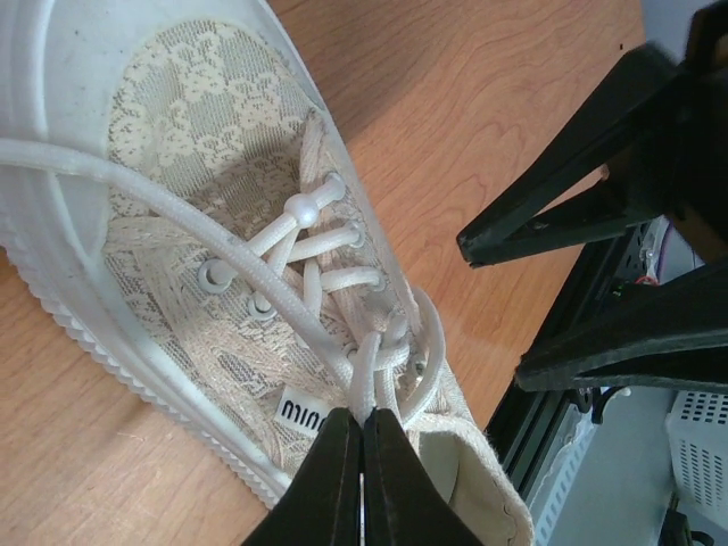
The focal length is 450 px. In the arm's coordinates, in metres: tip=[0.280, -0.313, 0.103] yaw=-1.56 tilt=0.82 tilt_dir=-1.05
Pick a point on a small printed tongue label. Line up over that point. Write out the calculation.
Small printed tongue label: pixel (302, 412)
Going straight down, the gripper lands at: (266, 392)
Gap right in the image ≈ 0.009 m
Gap up in the image ≈ -0.007 m
Image right, in the arm's axes = (cos(yaw), sin(yaw)) = (cos(-1.56), sin(-1.56)) = (0.011, -1.000)
Image up, in the arm's axes = (-sin(yaw), cos(yaw)) = (1.000, 0.011)
Move = gap right × image right + gap up × image up = 0.009 × (0.011, -1.000) + (-0.007) × (1.000, 0.011) = (-0.007, -0.009) m
Target = tip + move = (0.280, -0.313) + (-0.007, -0.009) = (0.273, -0.322) m
Length of the move = √((-0.007)² + (-0.009)²) = 0.011 m
Lined up before moving (within 0.02 m)? 0.011 < 0.02, so yes
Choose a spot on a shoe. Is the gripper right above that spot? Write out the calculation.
Shoe: pixel (188, 221)
Going straight down, the gripper lands at: (266, 392)
Gap right in the image ≈ -0.027 m
Gap up in the image ≈ 0.045 m
Image right, in the arm's axes = (cos(yaw), sin(yaw)) = (cos(-1.56), sin(-1.56)) = (0.011, -1.000)
Image up, in the arm's axes = (-sin(yaw), cos(yaw)) = (1.000, 0.011)
Move = gap right × image right + gap up × image up = -0.027 × (0.011, -1.000) + 0.045 × (1.000, 0.011) = (0.045, 0.027) m
Target = tip + move = (0.280, -0.313) + (0.045, 0.027) = (0.325, -0.286) m
Length of the move = √(0.045² + 0.027²) = 0.052 m
Lined up (within 0.02 m)? 0.052 ≥ 0.02, so no
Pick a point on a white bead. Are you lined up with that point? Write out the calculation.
White bead: pixel (302, 207)
Going straight down, the gripper lands at: (266, 392)
Gap right in the image ≈ 0.009 m
Gap up in the image ≈ 0.051 m
Image right, in the arm's axes = (cos(yaw), sin(yaw)) = (cos(-1.56), sin(-1.56)) = (0.011, -1.000)
Image up, in the arm's axes = (-sin(yaw), cos(yaw)) = (1.000, 0.011)
Move = gap right × image right + gap up × image up = 0.009 × (0.011, -1.000) + 0.051 × (1.000, 0.011) = (0.051, -0.008) m
Target = tip + move = (0.280, -0.313) + (0.051, -0.008) = (0.331, -0.321) m
Length of the move = √(0.051² + (-0.008)²) = 0.052 m
Lined up (within 0.02 m)? 0.052 ≥ 0.02, so no
